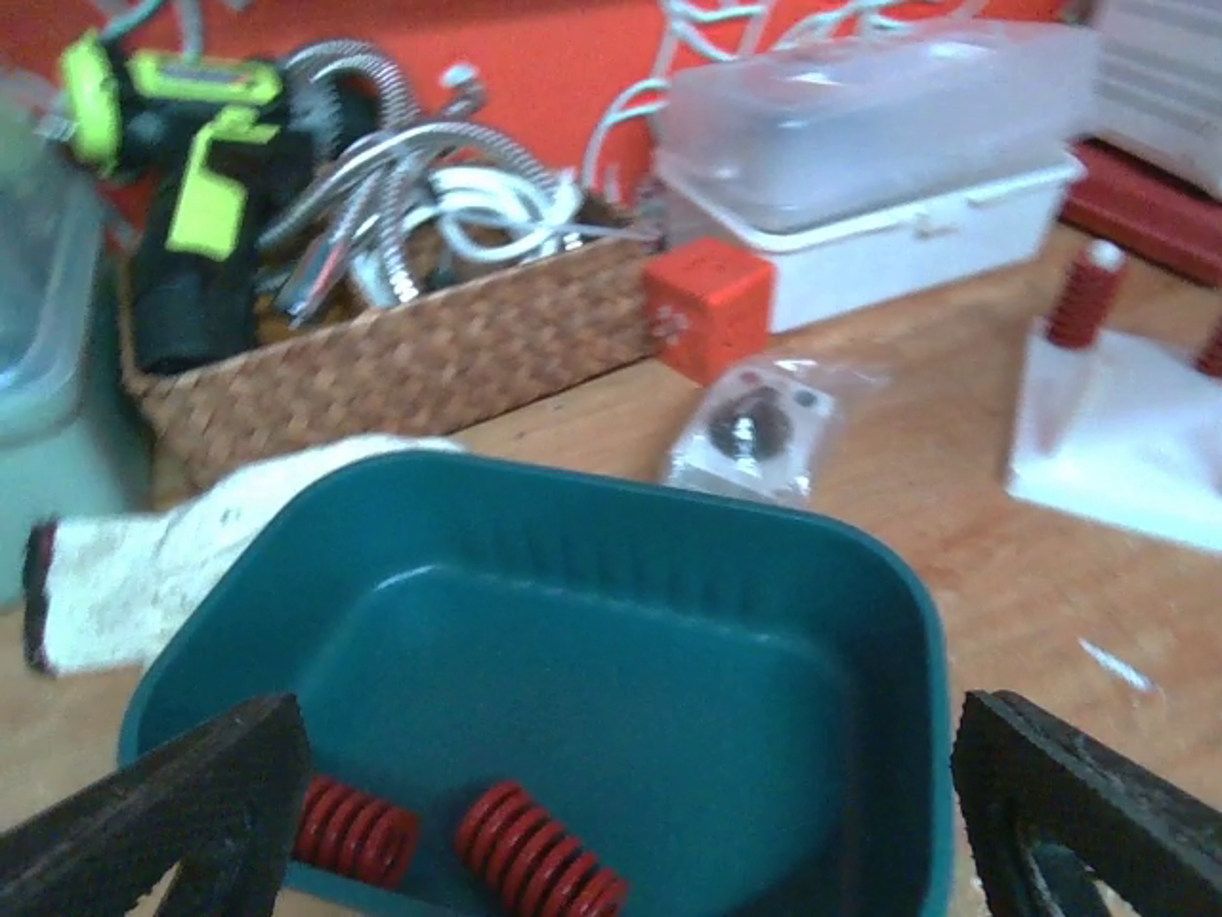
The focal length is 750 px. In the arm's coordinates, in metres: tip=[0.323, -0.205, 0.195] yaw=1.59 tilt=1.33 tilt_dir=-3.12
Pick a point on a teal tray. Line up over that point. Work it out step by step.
Teal tray: at (707, 677)
Spot straight below the gripper: below the picture
Gap right in the picture ≈ 0.027 m
Gap up in the picture ≈ 0.124 m
Picture right, in the arm's axes = (cos(yaw), sin(yaw)) = (cos(1.59), sin(1.59)) = (-0.019, 1.000)
Picture up, in the arm's axes = (-sin(yaw), cos(yaw)) = (-1.000, -0.019)
Move = gap right · picture right + gap up · picture up = 0.027 · (-0.019, 1.000) + 0.124 · (-1.000, -0.019) = (-0.125, 0.025) m
Goal = tip + move = (0.323, -0.205) + (-0.125, 0.025) = (0.198, -0.180) m
Distance to move = √((-0.125)² + 0.025²) = 0.127 m
Lined up before the move (within 0.02 m)? 0.127 ≥ 0.02, so no
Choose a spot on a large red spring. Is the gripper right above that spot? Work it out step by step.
Large red spring: at (541, 870)
Spot straight below the gripper: below the picture
Gap right in the picture ≈ -0.030 m
Gap up in the picture ≈ 0.042 m
Picture right, in the arm's axes = (cos(yaw), sin(yaw)) = (cos(1.59), sin(1.59)) = (-0.019, 1.000)
Picture up, in the arm's axes = (-sin(yaw), cos(yaw)) = (-1.000, -0.019)
Move = gap right · picture right + gap up · picture up = -0.030 · (-0.019, 1.000) + 0.042 · (-1.000, -0.019) = (-0.041, -0.031) m
Goal = tip + move = (0.323, -0.205) + (-0.041, -0.031) = (0.282, -0.236) m
Distance to move = √((-0.041)² + (-0.031)²) = 0.051 m
Lined up (within 0.02 m)? 0.051 ≥ 0.02, so no
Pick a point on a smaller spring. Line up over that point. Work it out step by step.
Smaller spring: at (1093, 285)
Spot straight below the gripper: below the picture
Gap right in the picture ≈ 0.257 m
Gap up in the picture ≈ 0.333 m
Picture right, in the arm's axes = (cos(yaw), sin(yaw)) = (cos(1.59), sin(1.59)) = (-0.019, 1.000)
Picture up, in the arm's axes = (-sin(yaw), cos(yaw)) = (-1.000, -0.019)
Move = gap right · picture right + gap up · picture up = 0.257 · (-0.019, 1.000) + 0.333 · (-1.000, -0.019) = (-0.338, 0.251) m
Goal = tip + move = (0.323, -0.205) + (-0.338, 0.251) = (-0.015, 0.046) m
Distance to move = √((-0.338)² + 0.251²) = 0.421 m
Lined up before the move (within 0.02 m)? 0.421 ≥ 0.02, so no
